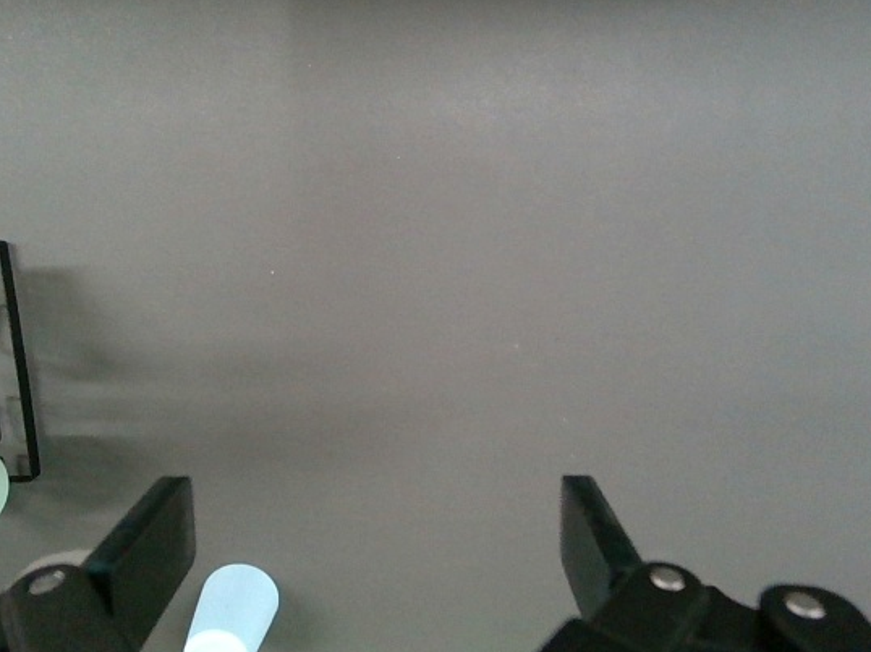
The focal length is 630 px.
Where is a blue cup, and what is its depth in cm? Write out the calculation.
Position in the image: (232, 613)
Edges: (195, 606), (268, 630)
Span in the image = sqrt((268 - 195)^2 + (630 - 606)^2) = 77 px
Real span ≈ 7.0 cm
Distance from the camera = focal length * real span / span in the image = 630 * 7.0 / 77 = 57.3 cm
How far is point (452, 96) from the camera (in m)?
0.542
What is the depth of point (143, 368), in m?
0.579
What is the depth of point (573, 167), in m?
0.553
